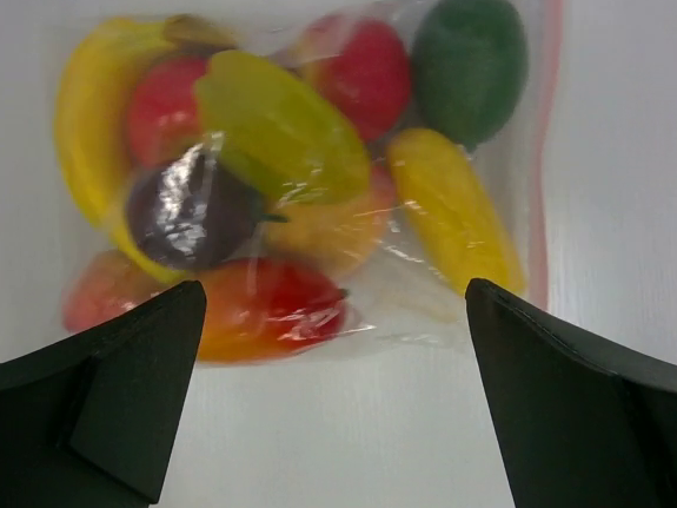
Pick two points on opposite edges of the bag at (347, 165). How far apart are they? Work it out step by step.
Physical size ≈ 29.8 cm
Opposite edges: (72, 196), (542, 144)
Size in pixels = sqrt((542 - 72)^2 + (196 - 144)^2) = 473 px
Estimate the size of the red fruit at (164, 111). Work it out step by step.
Physical size ≈ 5.9 cm
Opposite edges: (160, 164), (169, 60)
Size in pixels = sqrt((169 - 160)^2 + (164 - 60)^2) = 104 px
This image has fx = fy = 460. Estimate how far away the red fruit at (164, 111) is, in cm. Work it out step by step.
Distance = focal length * physical size / size in pixels = 460 * 5.9 / 104 = 26.1 cm
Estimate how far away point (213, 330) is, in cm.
23.8
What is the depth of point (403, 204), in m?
0.271
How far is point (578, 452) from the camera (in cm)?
7.9
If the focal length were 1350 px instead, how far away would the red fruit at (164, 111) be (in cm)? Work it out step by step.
Distance = focal length * physical size / size in pixels = 1350 * 5.9 / 104 = 76.6 cm
